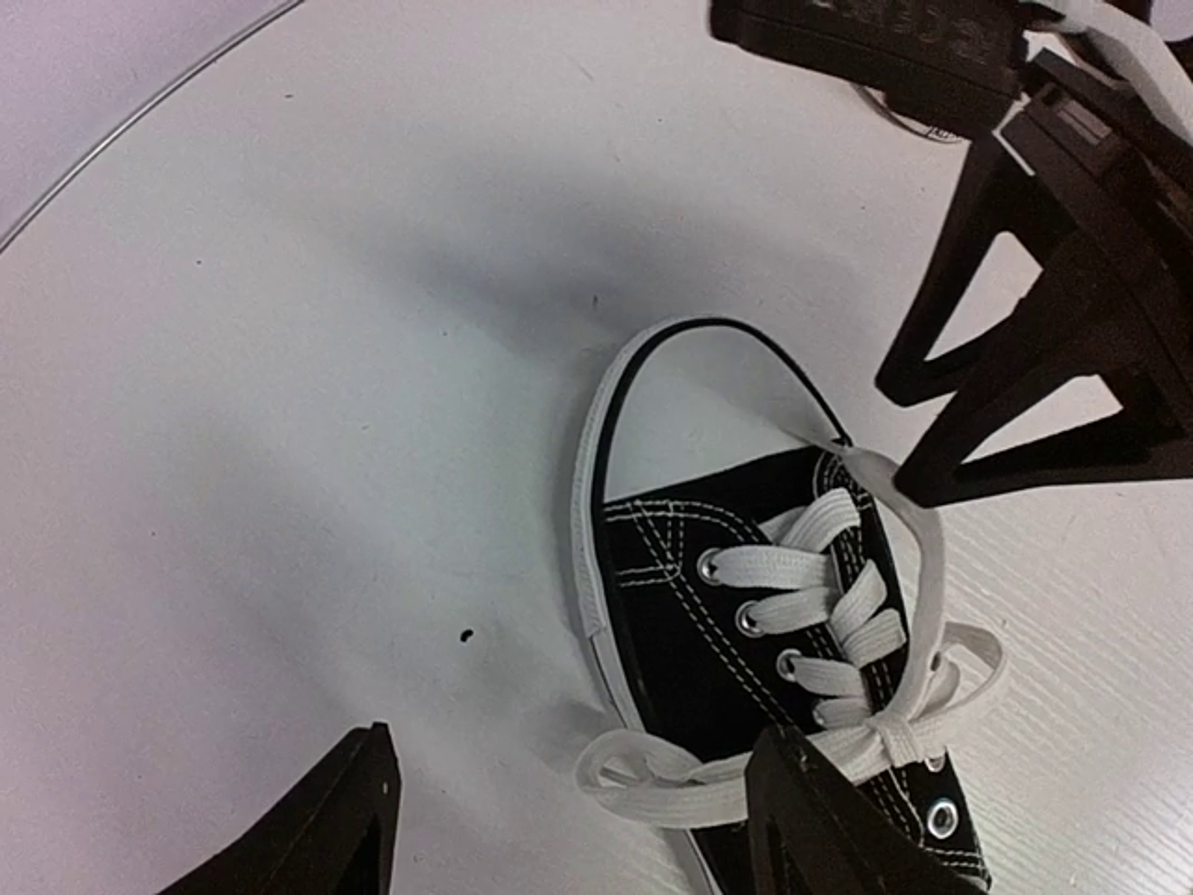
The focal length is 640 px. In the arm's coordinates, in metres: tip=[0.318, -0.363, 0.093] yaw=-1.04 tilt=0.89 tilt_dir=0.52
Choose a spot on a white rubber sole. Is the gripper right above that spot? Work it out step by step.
White rubber sole: pixel (593, 429)
Where the gripper would land: (578, 739)
Gap right in the picture ~ 0.004 m
Gap up in the picture ~ 0.084 m
Picture right, in the arm's axes = (cos(yaw), sin(yaw)) = (cos(-1.04), sin(-1.04)) = (0.506, -0.862)
Picture up, in the arm's axes = (-sin(yaw), cos(yaw)) = (0.862, 0.506)
Move = gap right * picture right + gap up * picture up = 0.004 * (0.506, -0.862) + 0.084 * (0.862, 0.506) = (0.074, 0.039) m
Goal = tip + move = (0.318, -0.363) + (0.074, 0.039) = (0.392, -0.324) m
Length of the move = sqrt(0.074**2 + 0.039**2) = 0.084 m
Lined up (within 0.02 m)? 0.084 >= 0.02, so no
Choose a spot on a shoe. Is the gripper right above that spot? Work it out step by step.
Shoe: pixel (742, 606)
Where the gripper would land: (578, 739)
Gap right in the picture ~ 0.040 m
Gap up in the picture ~ 0.033 m
Picture right, in the arm's axes = (cos(yaw), sin(yaw)) = (cos(-1.04), sin(-1.04)) = (0.506, -0.862)
Picture up, in the arm's axes = (-sin(yaw), cos(yaw)) = (0.862, 0.506)
Move = gap right * picture right + gap up * picture up = 0.040 * (0.506, -0.862) + 0.033 * (0.862, 0.506) = (0.049, -0.018) m
Goal = tip + move = (0.318, -0.363) + (0.049, -0.018) = (0.367, -0.381) m
Length of the move = sqrt(0.049**2 + (-0.018)**2) = 0.052 m
Lined up (within 0.02 m)? 0.052 >= 0.02, so no
